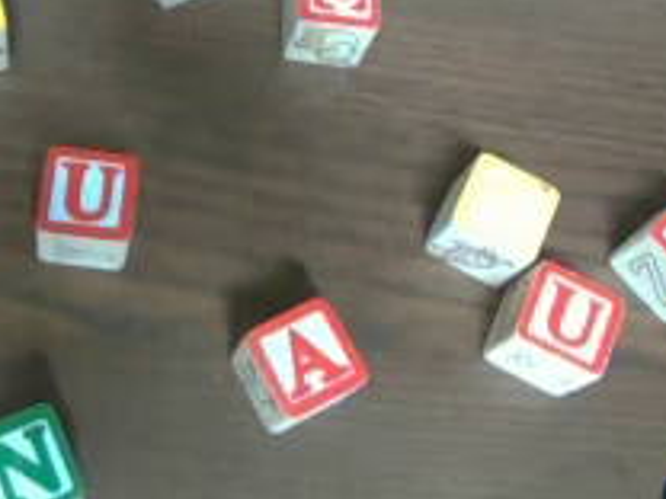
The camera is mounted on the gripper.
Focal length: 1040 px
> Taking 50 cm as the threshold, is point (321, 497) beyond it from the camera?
no
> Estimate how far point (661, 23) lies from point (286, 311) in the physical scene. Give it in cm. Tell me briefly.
The actual distance between point (286, 311) and point (661, 23) is close to 21.7 cm.
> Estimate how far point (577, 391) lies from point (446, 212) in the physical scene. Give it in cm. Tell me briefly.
The real-world distance between point (446, 212) and point (577, 391) is approximately 7.5 cm.
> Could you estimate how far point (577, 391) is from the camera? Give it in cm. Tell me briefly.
The distance from the camera to point (577, 391) is 38.1 cm.
